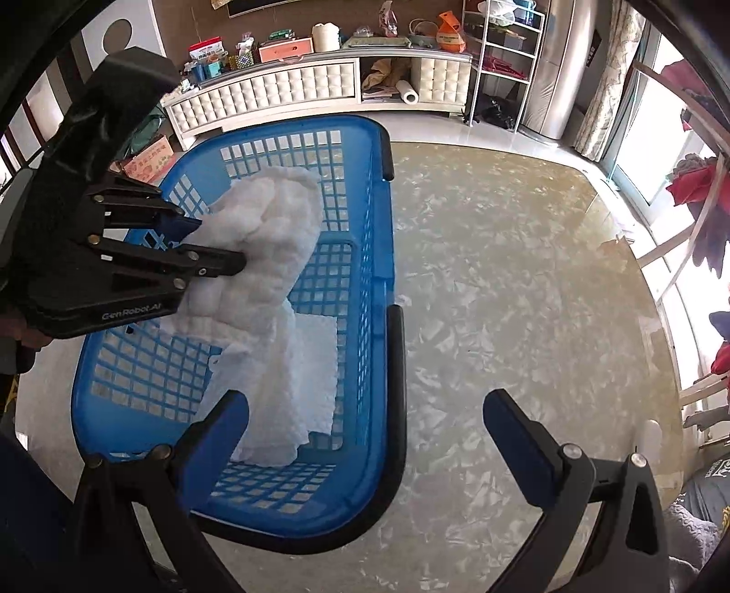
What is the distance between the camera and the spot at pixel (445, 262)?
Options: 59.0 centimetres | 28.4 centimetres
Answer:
28.4 centimetres
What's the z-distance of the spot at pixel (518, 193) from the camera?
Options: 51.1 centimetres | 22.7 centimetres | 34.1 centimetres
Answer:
34.1 centimetres
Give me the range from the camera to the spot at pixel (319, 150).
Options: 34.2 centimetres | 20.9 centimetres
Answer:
20.9 centimetres
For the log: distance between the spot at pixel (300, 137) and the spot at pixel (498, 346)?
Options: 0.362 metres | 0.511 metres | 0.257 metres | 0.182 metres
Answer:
0.257 metres
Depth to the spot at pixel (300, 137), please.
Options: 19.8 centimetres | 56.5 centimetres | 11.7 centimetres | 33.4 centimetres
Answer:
19.8 centimetres
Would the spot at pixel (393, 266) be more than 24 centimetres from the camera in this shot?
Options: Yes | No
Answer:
No
